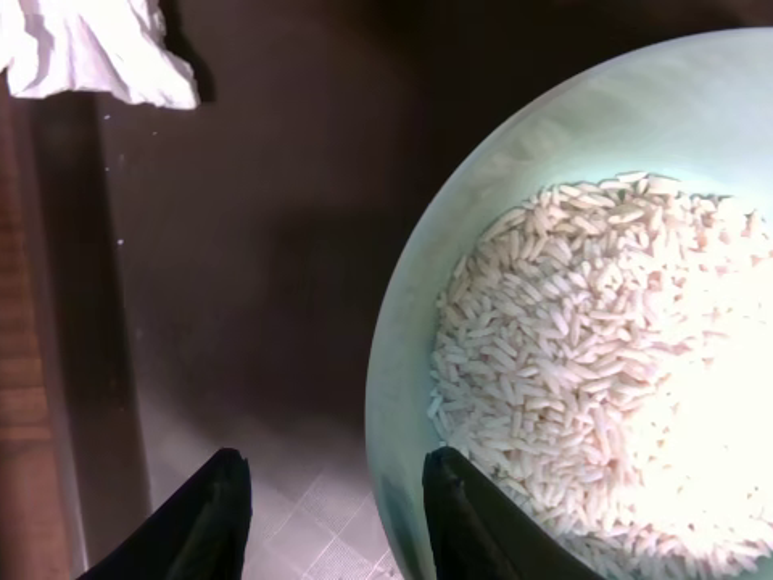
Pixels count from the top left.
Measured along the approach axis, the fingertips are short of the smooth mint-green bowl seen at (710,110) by 3.4 centimetres.
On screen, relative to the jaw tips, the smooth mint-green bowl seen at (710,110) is higher.
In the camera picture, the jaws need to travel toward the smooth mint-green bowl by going up.
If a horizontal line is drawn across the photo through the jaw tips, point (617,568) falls below it.
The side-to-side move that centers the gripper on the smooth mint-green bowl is 7.4 centimetres right.
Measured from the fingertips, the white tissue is 11.0 centimetres away.
